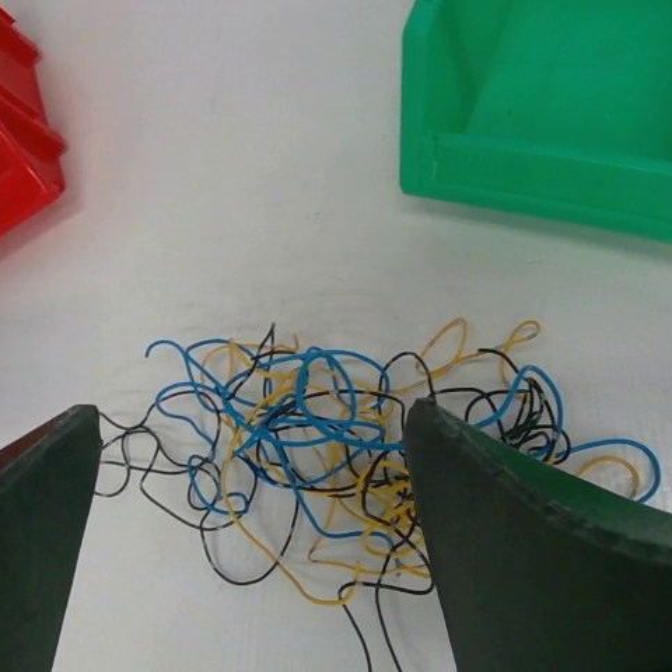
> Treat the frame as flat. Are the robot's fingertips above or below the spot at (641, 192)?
below
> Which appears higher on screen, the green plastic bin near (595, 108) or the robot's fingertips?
the green plastic bin near (595, 108)
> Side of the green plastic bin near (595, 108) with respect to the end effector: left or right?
right
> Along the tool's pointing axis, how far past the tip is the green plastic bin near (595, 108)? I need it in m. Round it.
roughly 0.16 m
